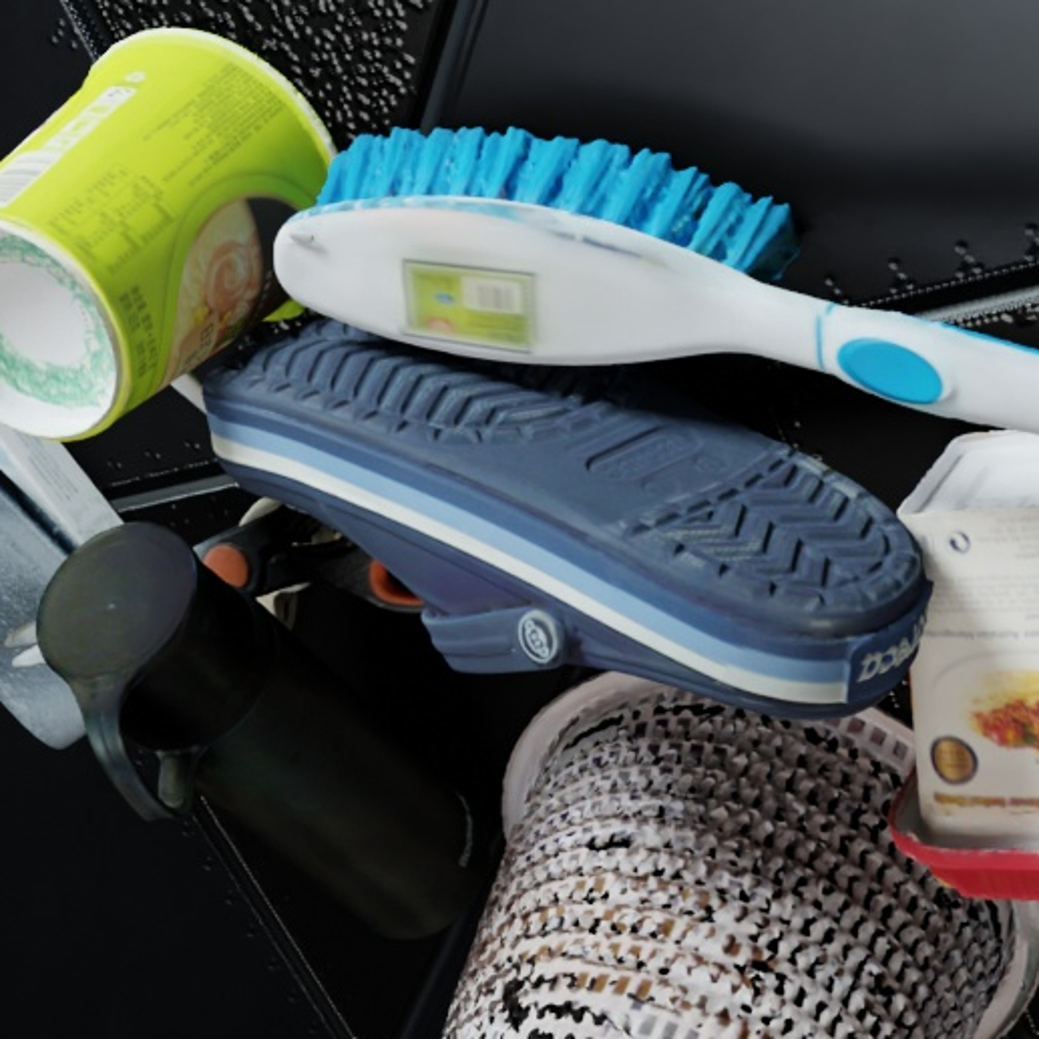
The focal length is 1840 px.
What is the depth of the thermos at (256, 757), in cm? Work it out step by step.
Edges: (59, 565), (439, 933)
Actual span across the line of sight ~ 19.5 cm
Apparent span = sqrt((439 - 59)**2 + (933 - 565)**2) = 529 px
Distance from the camera = focal length * actual span / apparent span = 1840 * 19.5 / 529 = 67.8 cm
